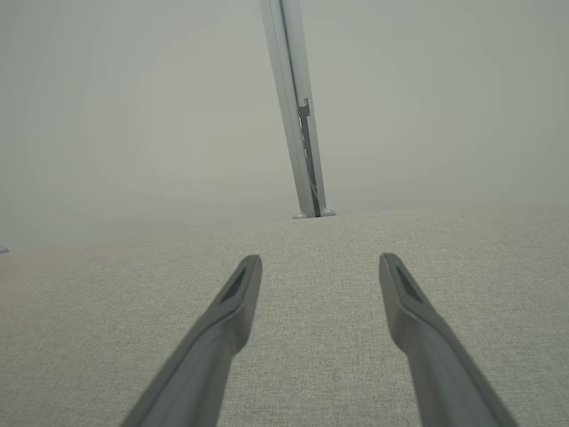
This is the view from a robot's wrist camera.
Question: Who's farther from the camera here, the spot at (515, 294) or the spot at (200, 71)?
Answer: Probably the spot at (200, 71).

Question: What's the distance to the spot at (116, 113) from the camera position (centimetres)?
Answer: Around 72.0 cm.

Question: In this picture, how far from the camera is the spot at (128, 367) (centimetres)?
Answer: I'd say 23.8 cm.

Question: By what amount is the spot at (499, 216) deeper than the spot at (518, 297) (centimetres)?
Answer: The gap is 12.8 cm.

